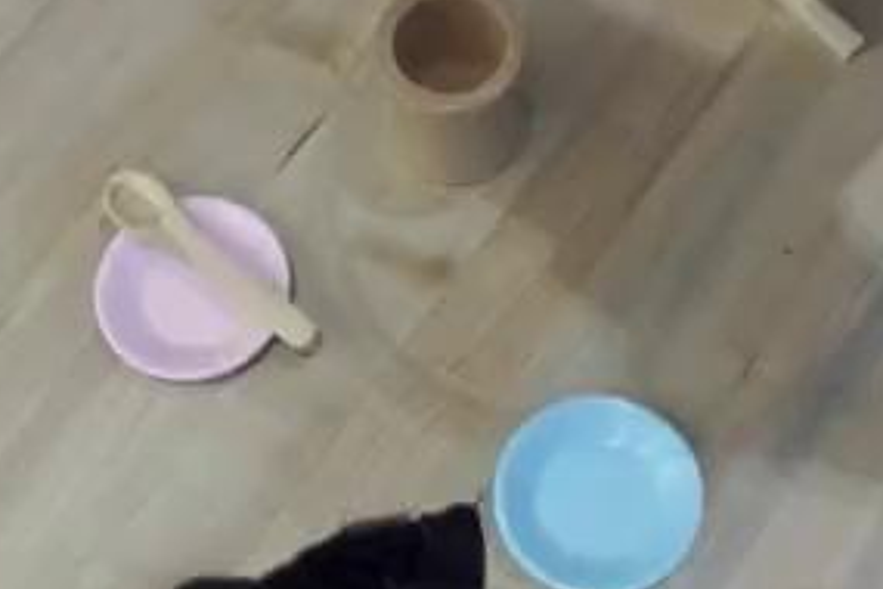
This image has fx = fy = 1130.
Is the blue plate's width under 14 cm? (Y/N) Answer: Y
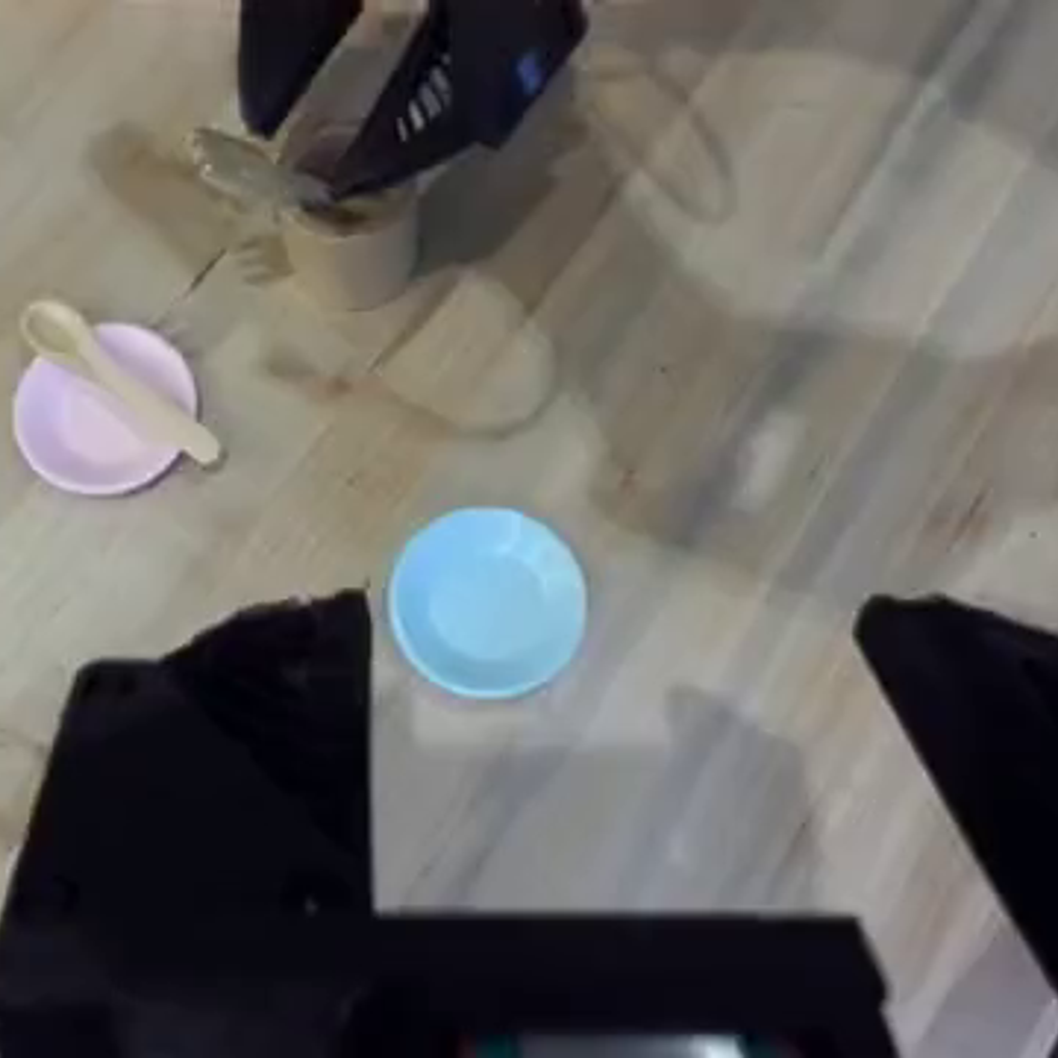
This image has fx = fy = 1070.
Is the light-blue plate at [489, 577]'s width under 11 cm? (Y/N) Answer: Y
